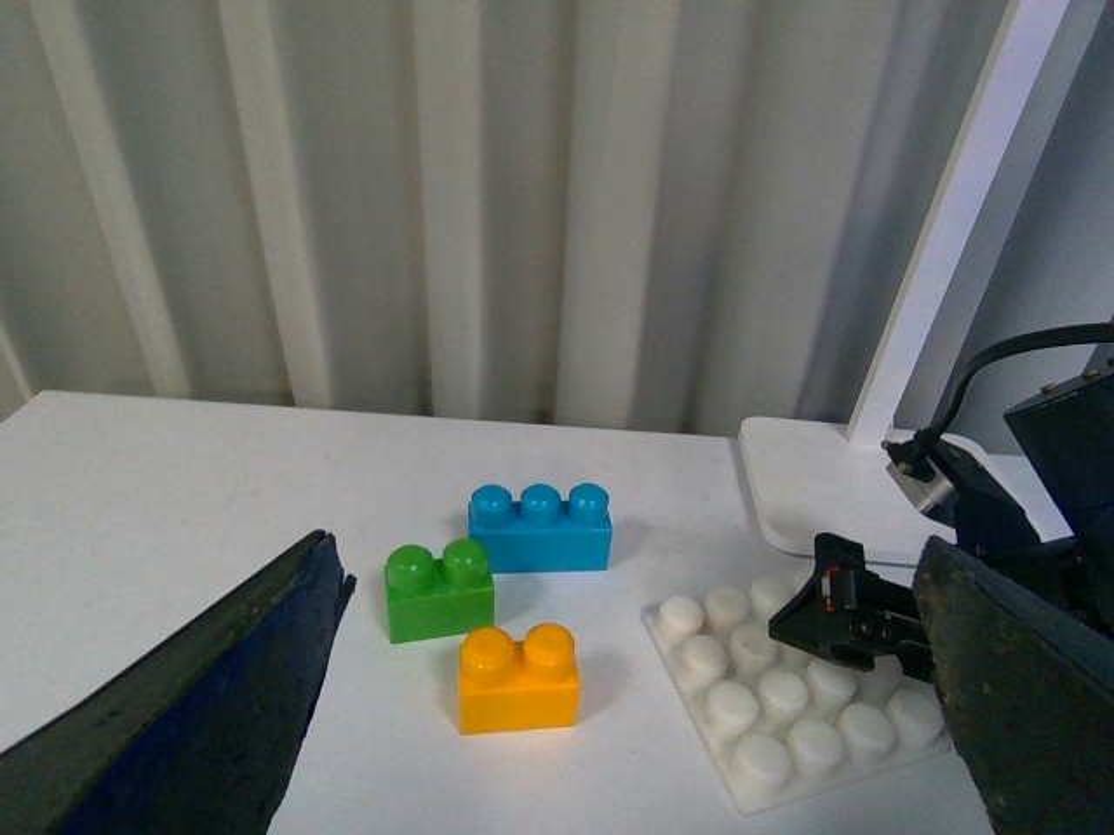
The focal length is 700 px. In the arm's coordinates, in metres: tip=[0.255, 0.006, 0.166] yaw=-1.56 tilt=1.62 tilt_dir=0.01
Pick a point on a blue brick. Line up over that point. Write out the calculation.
Blue brick: pixel (540, 531)
Where the gripper would land: below the image
Error right in the image ≈ -0.013 m
Error up in the image ≈ 0.302 m
Image right, in the arm's axes = (cos(yaw), sin(yaw)) = (cos(-1.56), sin(-1.56)) = (0.011, -1.000)
Image up, in the arm's axes = (-sin(yaw), cos(yaw)) = (1.000, 0.011)
Move = error right * image right + error up * image up = -0.013 * (0.011, -1.000) + 0.302 * (1.000, 0.011) = (0.302, 0.016) m
Goal = tip + move = (0.255, 0.006) + (0.302, 0.016) = (0.557, 0.022) m
Distance to move = sqrt(0.302^2 + 0.016^2) = 0.302 m
Lined up already (within 0.02 m)? 0.302 >= 0.02, so no
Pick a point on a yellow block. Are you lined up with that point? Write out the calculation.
Yellow block: pixel (519, 686)
Where the gripper would land: below the image
Error right in the image ≈ -0.022 m
Error up in the image ≈ 0.180 m
Image right, in the arm's axes = (cos(yaw), sin(yaw)) = (cos(-1.56), sin(-1.56)) = (0.011, -1.000)
Image up, in the arm's axes = (-sin(yaw), cos(yaw)) = (1.000, 0.011)
Move = error right * image right + error up * image up = -0.022 * (0.011, -1.000) + 0.180 * (1.000, 0.011) = (0.180, 0.024) m
Goal = tip + move = (0.255, 0.006) + (0.180, 0.024) = (0.435, 0.030) m
Distance to move = sqrt(0.180^2 + 0.024^2) = 0.182 m
Lined up (within 0.02 m)? 0.182 >= 0.02, so no
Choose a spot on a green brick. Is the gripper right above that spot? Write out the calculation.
Green brick: pixel (439, 599)
Where the gripper would land: below the image
Error right in the image ≈ -0.071 m
Error up in the image ≈ 0.240 m
Image right, in the arm's axes = (cos(yaw), sin(yaw)) = (cos(-1.56), sin(-1.56)) = (0.011, -1.000)
Image up, in the arm's axes = (-sin(yaw), cos(yaw)) = (1.000, 0.011)
Move = error right * image right + error up * image up = -0.071 * (0.011, -1.000) + 0.240 * (1.000, 0.011) = (0.239, 0.074) m
Goal = tip + move = (0.255, 0.006) + (0.239, 0.074) = (0.494, 0.080) m
Distance to move = sqrt(0.239^2 + 0.074^2) = 0.250 m
Lined up (within 0.02 m)? 0.250 >= 0.02, so no
